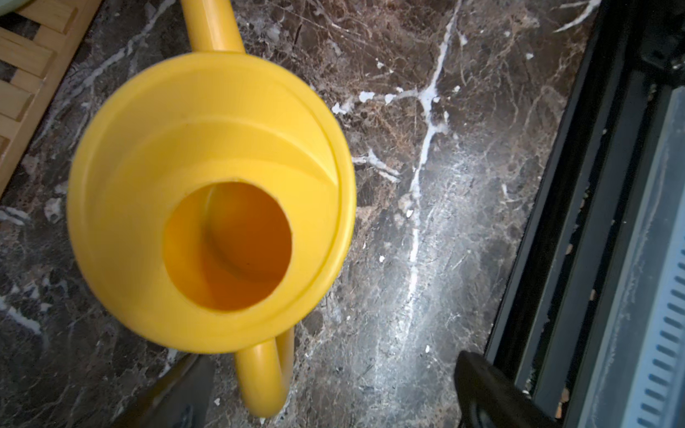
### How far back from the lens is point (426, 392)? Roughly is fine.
It's about 213 millimeters away.

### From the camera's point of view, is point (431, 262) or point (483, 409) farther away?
The more distant is point (431, 262).

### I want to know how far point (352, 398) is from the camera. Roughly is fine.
Estimated at 207 millimeters.

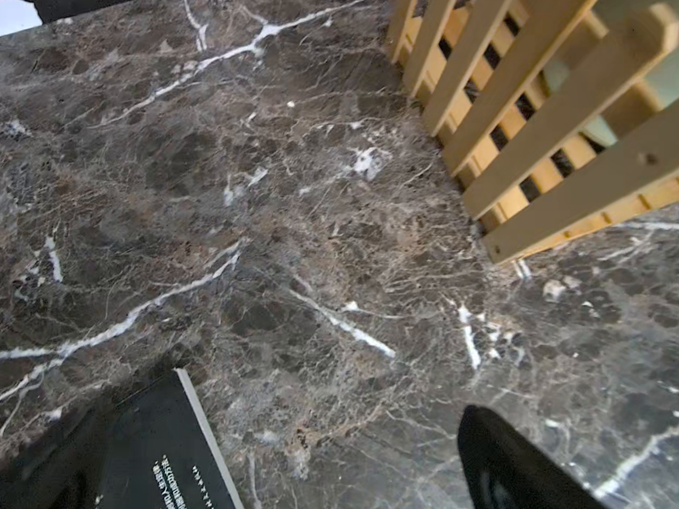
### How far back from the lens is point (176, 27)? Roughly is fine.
It's about 333 millimeters away.

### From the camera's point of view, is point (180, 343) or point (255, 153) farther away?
The more distant is point (255, 153).

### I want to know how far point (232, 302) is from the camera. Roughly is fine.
Estimated at 273 millimeters.

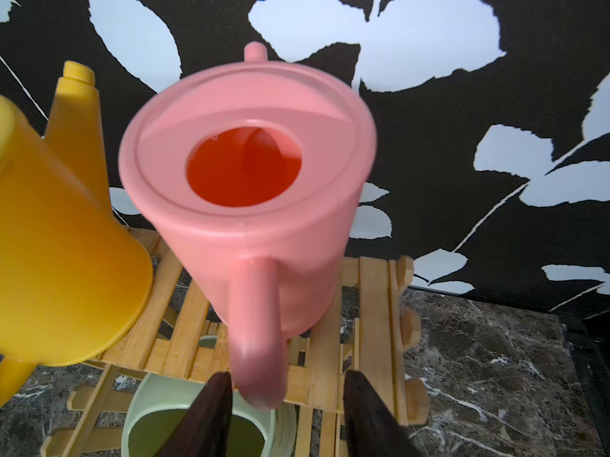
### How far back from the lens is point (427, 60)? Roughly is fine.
It's about 226 millimeters away.

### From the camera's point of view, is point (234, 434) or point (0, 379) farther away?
The more distant is point (234, 434).

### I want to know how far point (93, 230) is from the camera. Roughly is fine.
Estimated at 132 millimeters.

